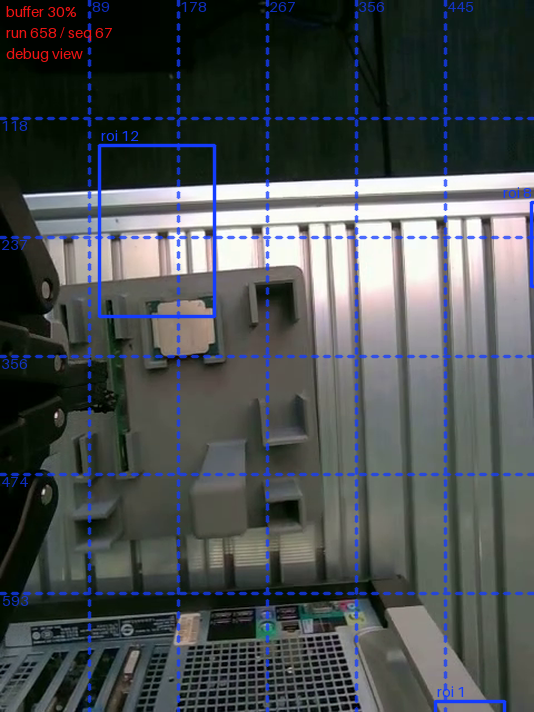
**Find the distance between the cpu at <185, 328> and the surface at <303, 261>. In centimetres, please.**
It comes to 11.6 cm.

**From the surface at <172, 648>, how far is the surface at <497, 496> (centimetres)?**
I'd say 29.5 cm.

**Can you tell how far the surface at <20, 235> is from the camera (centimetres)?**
About 9.3 cm.

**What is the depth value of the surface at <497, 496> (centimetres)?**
38.5 cm.

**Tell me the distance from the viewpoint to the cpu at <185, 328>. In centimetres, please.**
Its depth is about 35.3 cm.

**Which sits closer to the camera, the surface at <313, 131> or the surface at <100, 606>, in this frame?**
The surface at <100, 606> is closer.

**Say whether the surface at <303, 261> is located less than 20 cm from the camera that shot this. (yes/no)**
no

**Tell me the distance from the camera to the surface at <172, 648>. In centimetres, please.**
It's about 31.9 cm away.

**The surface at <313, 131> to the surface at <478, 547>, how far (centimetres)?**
~114.3 cm

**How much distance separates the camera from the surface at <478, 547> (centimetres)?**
38.5 cm from the camera.

